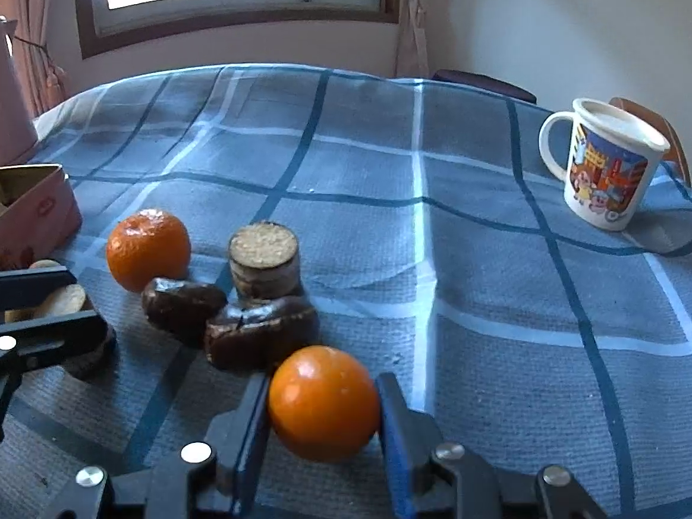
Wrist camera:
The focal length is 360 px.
From the camera's point of view, which is nearer: the printed mug at pixel (x=616, y=153) or the orange at pixel (x=323, y=394)? Answer in a sentence.
The closer one is the orange.

